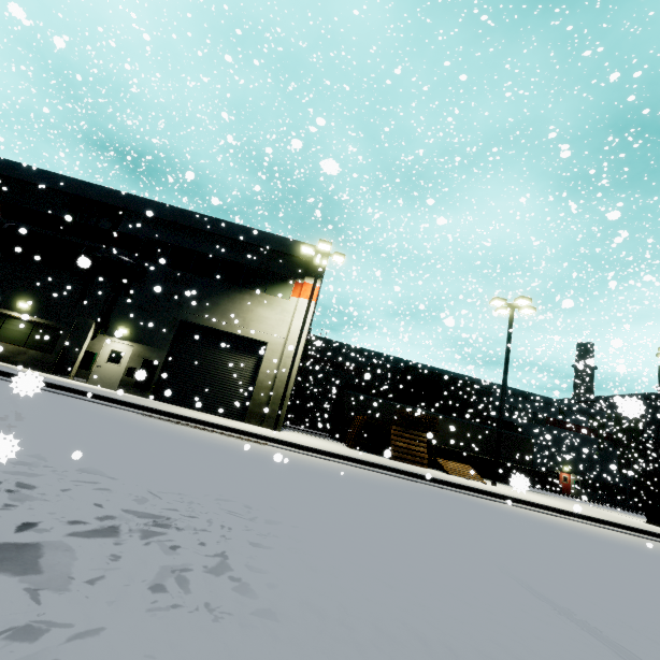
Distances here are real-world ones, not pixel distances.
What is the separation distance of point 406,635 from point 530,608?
1.67 meters

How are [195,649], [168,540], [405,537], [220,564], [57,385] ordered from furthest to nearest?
1. [57,385]
2. [405,537]
3. [168,540]
4. [220,564]
5. [195,649]

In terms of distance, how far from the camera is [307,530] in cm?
358

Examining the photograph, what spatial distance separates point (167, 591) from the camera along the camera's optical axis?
6.33 feet

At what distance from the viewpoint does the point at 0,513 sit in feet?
7.72

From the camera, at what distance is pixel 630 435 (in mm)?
43960

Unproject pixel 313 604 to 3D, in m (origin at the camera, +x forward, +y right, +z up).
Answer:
(2.18, -0.11, -1.73)

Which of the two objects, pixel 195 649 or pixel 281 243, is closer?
pixel 195 649

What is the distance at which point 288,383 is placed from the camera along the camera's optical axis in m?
17.1

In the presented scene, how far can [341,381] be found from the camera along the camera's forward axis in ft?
136

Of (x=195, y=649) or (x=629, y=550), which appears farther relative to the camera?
(x=629, y=550)

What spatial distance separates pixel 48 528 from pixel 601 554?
9060mm

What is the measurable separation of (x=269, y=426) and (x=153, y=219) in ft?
45.4

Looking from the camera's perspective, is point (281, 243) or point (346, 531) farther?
point (281, 243)

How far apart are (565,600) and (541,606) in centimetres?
61

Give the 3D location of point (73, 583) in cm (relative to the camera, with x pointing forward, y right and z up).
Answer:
(180, -134, -132)

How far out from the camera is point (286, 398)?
60.8ft

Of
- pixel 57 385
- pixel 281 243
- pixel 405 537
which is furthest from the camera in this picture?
pixel 281 243

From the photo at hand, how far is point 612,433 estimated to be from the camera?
43.8 metres

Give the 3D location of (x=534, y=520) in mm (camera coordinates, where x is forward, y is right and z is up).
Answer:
(9483, 5643, -5264)

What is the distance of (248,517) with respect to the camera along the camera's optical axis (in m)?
3.56

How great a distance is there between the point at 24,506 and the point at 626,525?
17811 millimetres

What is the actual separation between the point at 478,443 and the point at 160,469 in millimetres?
26157
